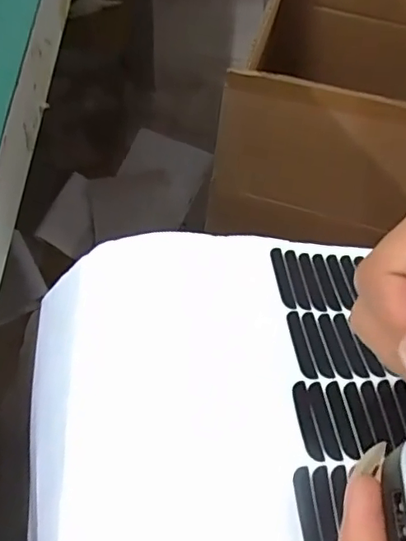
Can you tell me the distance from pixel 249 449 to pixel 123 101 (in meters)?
1.024

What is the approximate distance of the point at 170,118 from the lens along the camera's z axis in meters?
1.200

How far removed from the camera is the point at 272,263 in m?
0.299

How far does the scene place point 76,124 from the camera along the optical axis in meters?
1.166

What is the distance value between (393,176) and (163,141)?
0.672 meters

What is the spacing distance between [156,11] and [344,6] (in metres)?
0.597

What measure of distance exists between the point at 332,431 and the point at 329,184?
0.425 m

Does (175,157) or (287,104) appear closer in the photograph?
(287,104)

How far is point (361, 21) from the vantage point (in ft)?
2.732

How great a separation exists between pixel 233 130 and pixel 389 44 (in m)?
0.381

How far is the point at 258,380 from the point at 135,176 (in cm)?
88.2

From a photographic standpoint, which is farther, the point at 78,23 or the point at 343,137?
the point at 78,23

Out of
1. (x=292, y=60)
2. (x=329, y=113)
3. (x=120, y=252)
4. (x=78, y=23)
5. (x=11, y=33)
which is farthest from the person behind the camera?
(x=78, y=23)

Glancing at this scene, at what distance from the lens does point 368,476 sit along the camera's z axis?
0.519 ft

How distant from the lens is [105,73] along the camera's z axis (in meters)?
1.131

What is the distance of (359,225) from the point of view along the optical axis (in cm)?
66.3

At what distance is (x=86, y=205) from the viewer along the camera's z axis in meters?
1.129

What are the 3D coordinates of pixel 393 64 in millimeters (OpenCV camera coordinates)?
(281, -306, 865)

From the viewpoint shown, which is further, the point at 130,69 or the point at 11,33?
the point at 130,69

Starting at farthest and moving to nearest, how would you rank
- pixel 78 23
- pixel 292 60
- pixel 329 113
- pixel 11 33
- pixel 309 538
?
pixel 78 23
pixel 292 60
pixel 329 113
pixel 11 33
pixel 309 538

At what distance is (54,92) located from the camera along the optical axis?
3.989 ft

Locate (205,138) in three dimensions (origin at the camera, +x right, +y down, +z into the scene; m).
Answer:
(0.001, -0.292, 1.237)

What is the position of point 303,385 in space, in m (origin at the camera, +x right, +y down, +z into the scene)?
(0.046, 0.055, 0.259)
